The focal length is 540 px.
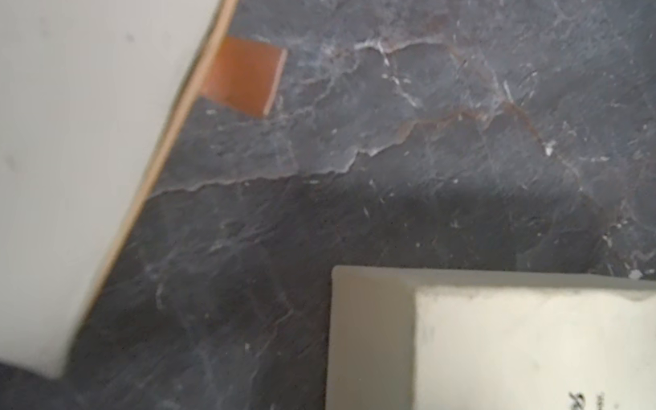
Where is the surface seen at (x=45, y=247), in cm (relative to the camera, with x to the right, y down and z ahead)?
(-3.2, 0.5, 6.5)

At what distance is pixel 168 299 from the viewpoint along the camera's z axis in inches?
4.08

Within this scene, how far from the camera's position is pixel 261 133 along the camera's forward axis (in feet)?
0.366

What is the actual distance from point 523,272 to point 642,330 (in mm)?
36

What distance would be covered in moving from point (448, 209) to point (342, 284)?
34 millimetres

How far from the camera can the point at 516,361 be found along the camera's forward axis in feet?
0.301

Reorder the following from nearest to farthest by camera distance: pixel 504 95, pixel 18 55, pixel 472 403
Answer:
pixel 18 55, pixel 472 403, pixel 504 95

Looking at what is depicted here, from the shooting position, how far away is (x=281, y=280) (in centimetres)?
11.2

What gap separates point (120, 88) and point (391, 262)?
0.071 m

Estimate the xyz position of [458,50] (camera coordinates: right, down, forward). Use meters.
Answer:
(0.032, -0.035, 0.131)

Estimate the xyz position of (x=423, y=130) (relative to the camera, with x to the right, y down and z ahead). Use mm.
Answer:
(23, -16, 126)

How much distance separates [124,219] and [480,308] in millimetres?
57

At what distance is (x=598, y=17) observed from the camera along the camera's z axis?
14.9cm

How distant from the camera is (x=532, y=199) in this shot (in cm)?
13.8

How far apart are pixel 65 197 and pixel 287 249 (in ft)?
0.172

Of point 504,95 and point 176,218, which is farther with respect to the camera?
point 504,95

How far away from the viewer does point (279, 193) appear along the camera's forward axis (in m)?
0.113

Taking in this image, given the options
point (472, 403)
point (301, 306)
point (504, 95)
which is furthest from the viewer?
point (504, 95)

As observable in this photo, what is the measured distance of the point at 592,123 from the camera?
147mm

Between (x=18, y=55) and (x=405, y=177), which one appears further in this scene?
(x=405, y=177)

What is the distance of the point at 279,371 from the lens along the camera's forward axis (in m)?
0.111

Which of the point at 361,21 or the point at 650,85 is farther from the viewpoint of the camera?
the point at 650,85

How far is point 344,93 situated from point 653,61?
0.106 m
